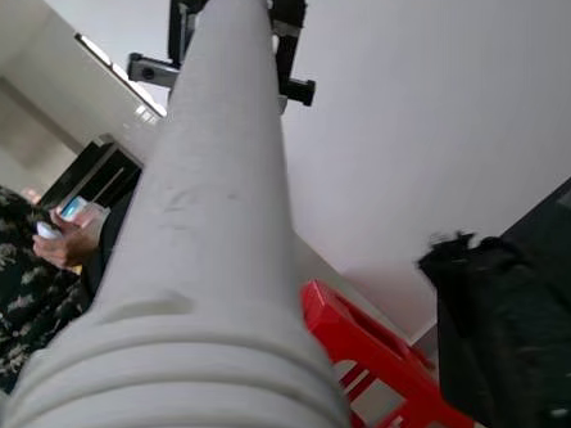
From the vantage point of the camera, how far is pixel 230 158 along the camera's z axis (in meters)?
0.115

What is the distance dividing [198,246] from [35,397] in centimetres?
4.1

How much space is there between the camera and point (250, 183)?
11.0cm

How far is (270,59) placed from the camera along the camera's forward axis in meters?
0.181

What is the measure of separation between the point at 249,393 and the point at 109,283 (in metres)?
0.052

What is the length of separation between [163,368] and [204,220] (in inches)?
1.52

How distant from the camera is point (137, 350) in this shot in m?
0.062

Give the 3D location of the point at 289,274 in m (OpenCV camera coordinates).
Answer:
(0.001, 0.013, 0.109)

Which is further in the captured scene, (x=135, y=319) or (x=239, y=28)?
(x=239, y=28)

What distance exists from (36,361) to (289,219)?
0.054 m

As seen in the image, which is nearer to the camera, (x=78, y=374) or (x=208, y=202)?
(x=78, y=374)

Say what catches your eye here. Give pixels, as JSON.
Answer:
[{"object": "red stool", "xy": [416, 392]}]

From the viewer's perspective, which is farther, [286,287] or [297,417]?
[286,287]

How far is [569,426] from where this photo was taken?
0.250ft

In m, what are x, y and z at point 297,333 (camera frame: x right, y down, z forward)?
(0.002, 0.022, 0.098)

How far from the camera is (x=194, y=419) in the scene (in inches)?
2.74

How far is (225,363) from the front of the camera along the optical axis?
0.078 metres

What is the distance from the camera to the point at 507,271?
0.291 feet
